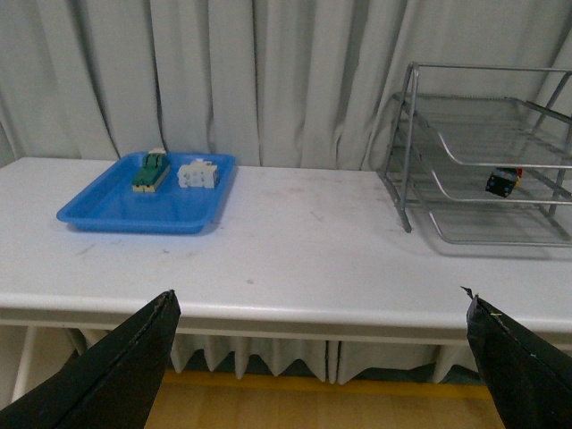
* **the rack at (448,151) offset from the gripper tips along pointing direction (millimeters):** 384
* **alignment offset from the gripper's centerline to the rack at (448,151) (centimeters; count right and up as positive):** 21.1, -9.0
